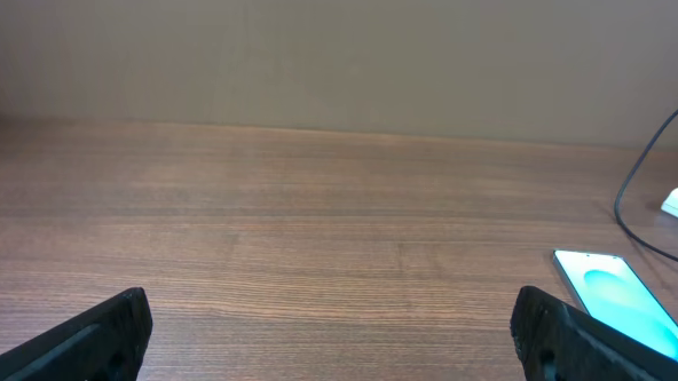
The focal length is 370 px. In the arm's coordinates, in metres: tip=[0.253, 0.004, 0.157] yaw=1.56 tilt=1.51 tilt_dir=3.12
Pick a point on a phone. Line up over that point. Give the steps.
Phone: at (628, 304)
Spot straight below the gripper: below the image
Offset right in the image ≈ 0.273 m
Offset up in the image ≈ 0.159 m
Image right, in the arm's axes = (cos(yaw), sin(yaw)) = (cos(1.56), sin(1.56)) = (0.011, 1.000)
Image up, in the arm's axes = (-sin(yaw), cos(yaw)) = (-1.000, 0.011)
Move = offset right · image right + offset up · image up = 0.273 · (0.011, 1.000) + 0.159 · (-1.000, 0.011) = (-0.156, 0.275) m
Target = tip + move = (0.253, 0.004) + (-0.156, 0.275) = (0.097, 0.279) m
Distance to move = √((-0.156)² + 0.275²) = 0.316 m
Lined up already (within 0.02 m)? 0.316 ≥ 0.02, so no
